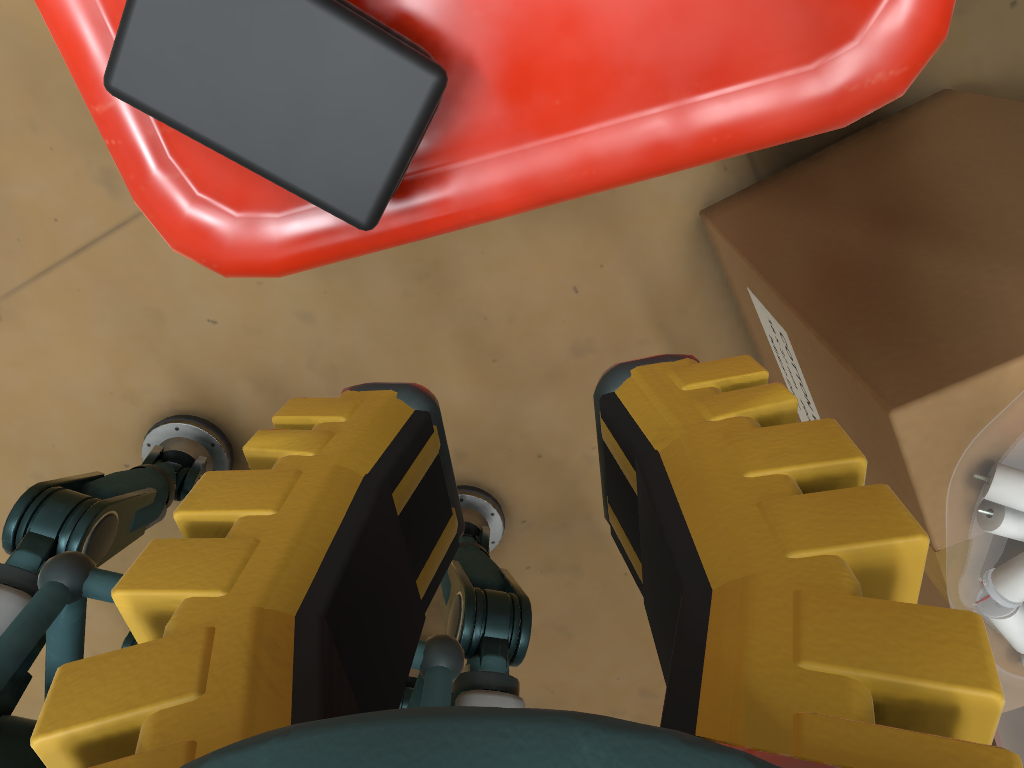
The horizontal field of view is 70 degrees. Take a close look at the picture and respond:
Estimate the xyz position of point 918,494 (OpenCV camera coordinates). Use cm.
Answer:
(20.3, 5.5, 36.5)

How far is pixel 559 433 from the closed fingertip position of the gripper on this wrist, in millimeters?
698

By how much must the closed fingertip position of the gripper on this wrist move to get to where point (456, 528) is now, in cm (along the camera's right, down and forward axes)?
(-1.2, 0.8, 0.9)

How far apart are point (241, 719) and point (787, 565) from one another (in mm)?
54

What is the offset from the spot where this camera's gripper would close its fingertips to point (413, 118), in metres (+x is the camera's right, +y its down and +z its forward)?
(-0.029, -0.089, 0.083)

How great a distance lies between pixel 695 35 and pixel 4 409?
0.85m

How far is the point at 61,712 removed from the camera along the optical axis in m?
0.07

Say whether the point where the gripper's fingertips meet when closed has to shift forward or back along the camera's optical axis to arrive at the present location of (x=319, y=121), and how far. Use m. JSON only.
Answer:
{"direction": "forward", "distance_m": 0.084}

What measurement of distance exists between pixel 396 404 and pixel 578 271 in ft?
2.07

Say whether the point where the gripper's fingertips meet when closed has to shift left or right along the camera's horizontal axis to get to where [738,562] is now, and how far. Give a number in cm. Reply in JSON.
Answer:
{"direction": "right", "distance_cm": 2.1}

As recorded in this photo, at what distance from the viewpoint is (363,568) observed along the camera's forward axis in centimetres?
9.1

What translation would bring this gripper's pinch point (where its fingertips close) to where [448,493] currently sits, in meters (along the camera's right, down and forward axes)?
(-0.013, 0.002, 0.006)

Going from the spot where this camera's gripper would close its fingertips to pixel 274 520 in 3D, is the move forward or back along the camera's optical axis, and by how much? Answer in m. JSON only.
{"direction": "back", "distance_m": 0.026}

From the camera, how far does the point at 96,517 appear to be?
56.6 cm

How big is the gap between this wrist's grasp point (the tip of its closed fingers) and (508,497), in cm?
74.4

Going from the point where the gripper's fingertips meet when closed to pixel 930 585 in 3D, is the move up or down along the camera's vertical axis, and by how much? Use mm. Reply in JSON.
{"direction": "down", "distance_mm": 104}

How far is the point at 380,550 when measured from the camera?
0.10m

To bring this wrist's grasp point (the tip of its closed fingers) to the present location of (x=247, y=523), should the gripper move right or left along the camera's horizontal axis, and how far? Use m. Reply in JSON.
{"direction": "left", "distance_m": 0.035}

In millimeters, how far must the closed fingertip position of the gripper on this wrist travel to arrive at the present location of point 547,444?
705

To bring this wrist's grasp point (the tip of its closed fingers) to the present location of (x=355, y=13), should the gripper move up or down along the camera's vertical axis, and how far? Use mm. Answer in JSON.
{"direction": "up", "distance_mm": 114}
